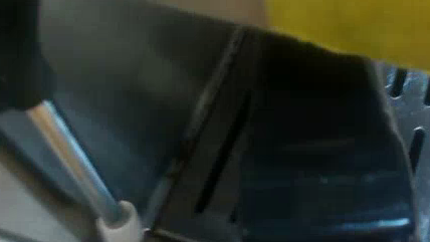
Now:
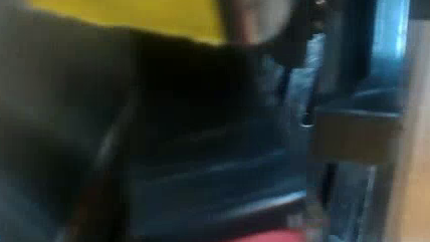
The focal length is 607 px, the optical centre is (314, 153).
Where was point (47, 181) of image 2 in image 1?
[153, 135]
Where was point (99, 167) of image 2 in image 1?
[194, 123]
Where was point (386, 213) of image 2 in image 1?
out of view
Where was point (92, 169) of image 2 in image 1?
[188, 124]
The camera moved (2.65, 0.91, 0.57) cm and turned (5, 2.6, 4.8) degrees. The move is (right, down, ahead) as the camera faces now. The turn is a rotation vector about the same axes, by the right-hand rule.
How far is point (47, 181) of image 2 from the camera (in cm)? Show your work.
Match in image 1: (153, 135)
Lens distortion: small
With the camera's turn undone = (153, 135) rotated by (-5, -2.6, -4.8) degrees = (124, 203)
Disparity in x = 124 - 47 = 77 px
Pixels from centre = 124 - 314 = -190 px
Depth = (focal length * move right - pixels from centre * move ahead) / disparity = (607 * 2.65 - (-190) * 0.57) / 77 = (1608.55 - (-108.3)) / 77 = 1716.85 / 77 = 22.3 cm
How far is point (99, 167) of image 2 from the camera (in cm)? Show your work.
Match in image 1: (194, 123)
Lens distortion: small
With the camera's turn undone = (194, 123) rotated by (-5, -2.6, -4.8) degrees = (165, 187)
Disparity in x = 165 - 99 = 66 px
Pixels from centre = 165 - 314 = -149 px
Depth = (focal length * move right - pixels from centre * move ahead) / disparity = (607 * 2.65 - (-149) * 0.57) / 66 = (1608.55 - (-84.93)) / 66 = 1693.48 / 66 = 25.7 cm
